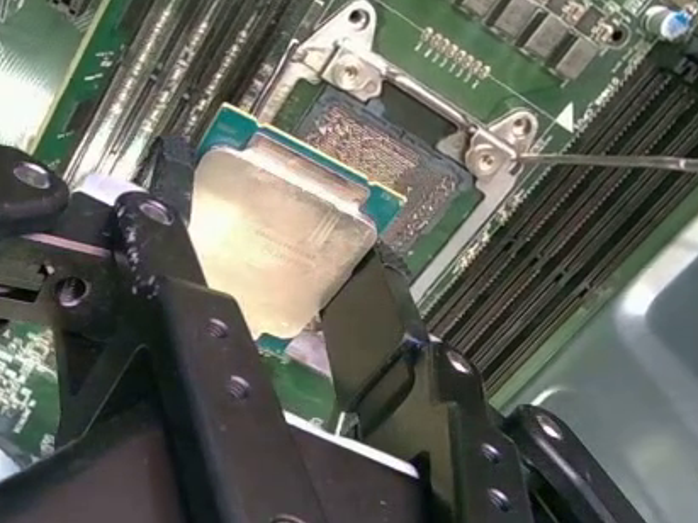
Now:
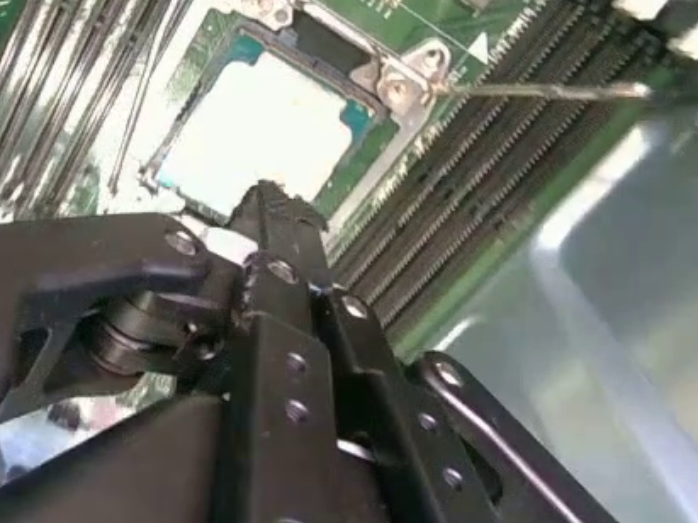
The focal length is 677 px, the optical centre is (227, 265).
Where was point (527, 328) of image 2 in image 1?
[622, 399]
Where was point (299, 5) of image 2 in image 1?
[391, 77]
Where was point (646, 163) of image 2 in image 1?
out of view
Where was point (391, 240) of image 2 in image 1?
[473, 306]
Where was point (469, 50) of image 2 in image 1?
[556, 119]
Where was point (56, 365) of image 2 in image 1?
on the gripper
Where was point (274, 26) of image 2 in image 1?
[363, 96]
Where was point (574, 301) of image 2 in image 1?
[674, 371]
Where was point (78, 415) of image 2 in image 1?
hidden
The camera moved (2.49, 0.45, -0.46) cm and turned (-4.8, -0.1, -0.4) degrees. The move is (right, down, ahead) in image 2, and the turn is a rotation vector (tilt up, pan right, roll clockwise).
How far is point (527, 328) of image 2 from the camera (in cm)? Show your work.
Same point in image 1: (622, 399)
Lens distortion: small
Without the rotation = (622, 399) rotated by (4.8, 0.1, 0.4) degrees = (618, 344)
Parallax in x = 618 − 527 = 91 px
Pixels from centre = 618 − 227 = 391 px
Depth = (focal length × move right − pixels from centre × move ahead) ÷ parallax = (677 × 2.49 − 391 × (-0.46)) ÷ 91 = (1685.73 − (-179.86)) ÷ 91 = 1865.59 ÷ 91 = 20.5 cm
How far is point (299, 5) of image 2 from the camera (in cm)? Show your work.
Same point in image 1: (391, 77)
Lens distortion: small
Without the rotation = (391, 77) rotated by (4.8, 0.1, 0.4) degrees = (398, 15)
Parallax in x = 398 − 299 = 99 px
Pixels from centre = 398 − 227 = 171 px
Depth = (focal length × move right − pixels from centre × move ahead) ÷ parallax = (677 × 2.49 − 171 × (-0.46)) ÷ 99 = (1685.73 − (-78.66)) ÷ 99 = 1764.39 ÷ 99 = 17.8 cm
